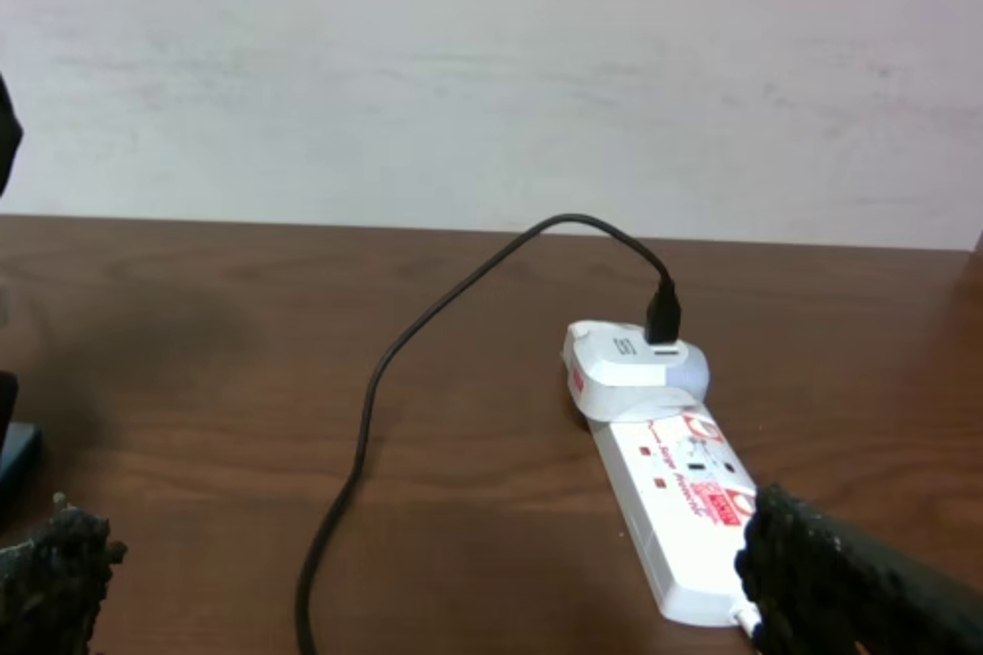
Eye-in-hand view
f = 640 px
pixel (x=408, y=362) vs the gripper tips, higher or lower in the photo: Higher
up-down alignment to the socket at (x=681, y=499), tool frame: 4.7 inches down
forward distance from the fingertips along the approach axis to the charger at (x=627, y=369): 8.7 inches
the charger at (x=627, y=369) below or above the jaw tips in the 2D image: Above
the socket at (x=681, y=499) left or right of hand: Right
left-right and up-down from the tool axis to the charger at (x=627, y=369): 4.4 inches right, 3.3 inches down
